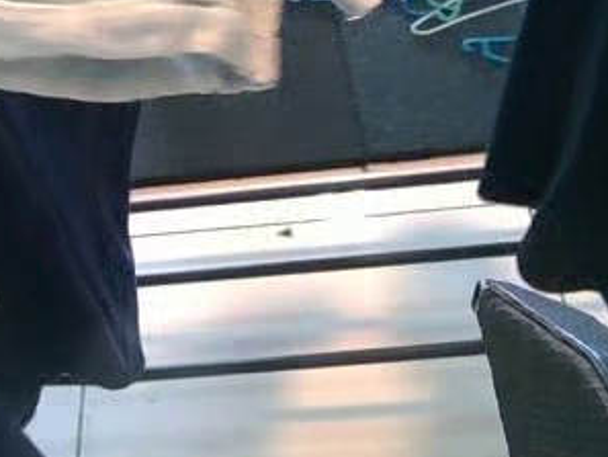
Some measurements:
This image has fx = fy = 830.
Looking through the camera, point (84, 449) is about 85 centimeters away.
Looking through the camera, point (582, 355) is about 9 centimeters away.
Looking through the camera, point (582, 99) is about 57 centimeters away.
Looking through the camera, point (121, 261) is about 68 centimeters away.
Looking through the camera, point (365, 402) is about 87 centimeters away.
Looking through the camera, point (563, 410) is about 9 centimeters away.
